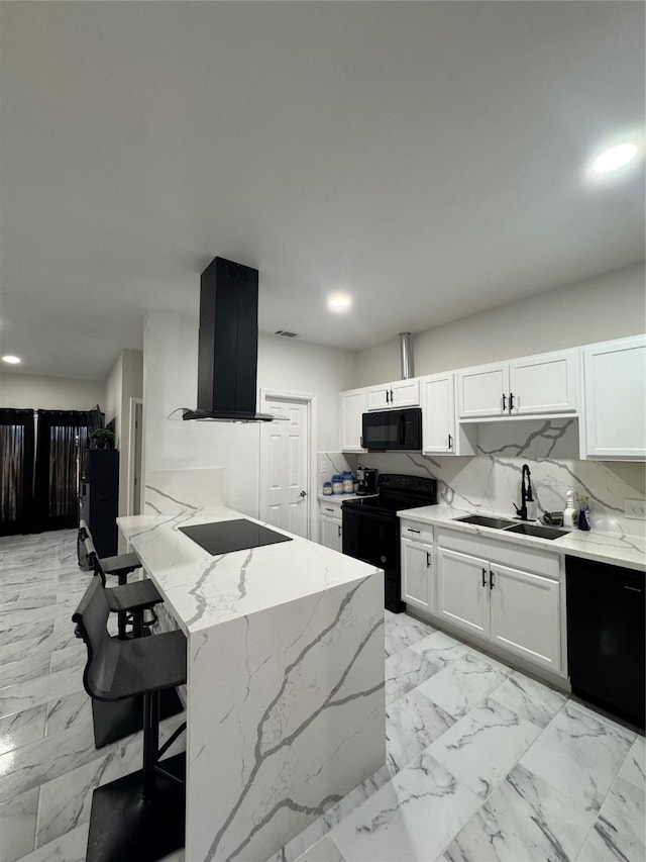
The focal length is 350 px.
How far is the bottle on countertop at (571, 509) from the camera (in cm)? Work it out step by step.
Edges: (573, 489), (569, 528)
True size ~ 27.2 cm
Size in the image = sqrt((573 - 569)**2 + (528 - 489)**2) = 39 px
Depth = focal length * true size / size in the image = 350 * 27.2 / 39 = 244.1 cm
